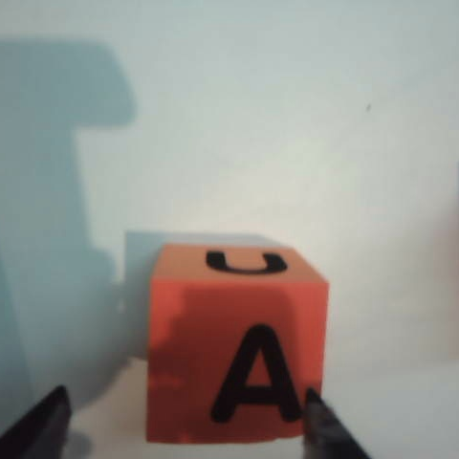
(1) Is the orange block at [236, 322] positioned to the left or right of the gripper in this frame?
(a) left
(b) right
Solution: b
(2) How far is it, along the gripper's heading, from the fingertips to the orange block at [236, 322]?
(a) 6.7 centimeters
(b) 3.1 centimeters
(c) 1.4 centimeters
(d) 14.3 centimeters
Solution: b
